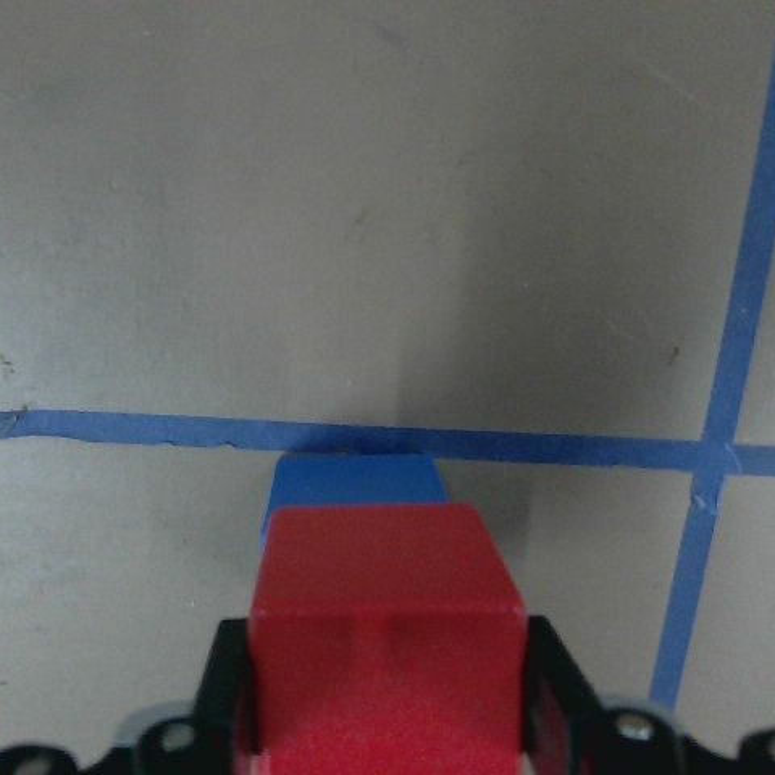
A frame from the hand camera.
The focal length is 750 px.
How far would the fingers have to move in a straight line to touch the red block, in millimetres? Approximately 26 mm.
